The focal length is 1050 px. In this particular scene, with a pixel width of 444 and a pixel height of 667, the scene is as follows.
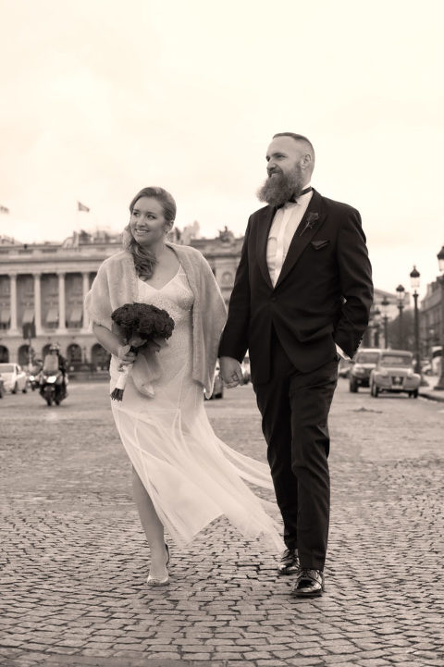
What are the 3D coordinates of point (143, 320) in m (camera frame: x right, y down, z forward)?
(-0.38, -0.06, 5.15)

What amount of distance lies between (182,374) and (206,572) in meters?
1.06

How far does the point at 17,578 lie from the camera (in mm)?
5387

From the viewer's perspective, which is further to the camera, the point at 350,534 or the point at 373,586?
the point at 350,534

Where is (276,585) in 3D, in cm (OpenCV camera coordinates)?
(27, 124, 518)

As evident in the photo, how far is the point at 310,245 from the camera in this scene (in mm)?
5246

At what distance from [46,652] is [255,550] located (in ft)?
7.81

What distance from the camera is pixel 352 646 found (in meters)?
4.03

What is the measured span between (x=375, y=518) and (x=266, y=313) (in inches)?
105

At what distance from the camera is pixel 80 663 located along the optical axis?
382 centimetres

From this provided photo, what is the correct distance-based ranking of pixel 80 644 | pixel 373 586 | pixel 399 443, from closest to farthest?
pixel 80 644
pixel 373 586
pixel 399 443

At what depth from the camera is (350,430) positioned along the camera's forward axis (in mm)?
16969

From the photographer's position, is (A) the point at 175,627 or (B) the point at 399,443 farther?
(B) the point at 399,443

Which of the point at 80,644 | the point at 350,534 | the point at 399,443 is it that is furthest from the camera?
the point at 399,443

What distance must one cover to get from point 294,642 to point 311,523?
97cm

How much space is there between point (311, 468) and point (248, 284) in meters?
1.06

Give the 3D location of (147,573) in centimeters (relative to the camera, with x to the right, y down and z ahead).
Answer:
(-39, 126, 551)

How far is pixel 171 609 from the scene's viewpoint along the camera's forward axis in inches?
184

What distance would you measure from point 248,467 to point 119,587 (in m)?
1.01

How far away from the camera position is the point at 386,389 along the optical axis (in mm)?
35062

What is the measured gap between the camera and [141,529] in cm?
693

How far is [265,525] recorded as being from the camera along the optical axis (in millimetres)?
5367

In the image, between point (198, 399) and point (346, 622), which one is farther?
point (198, 399)
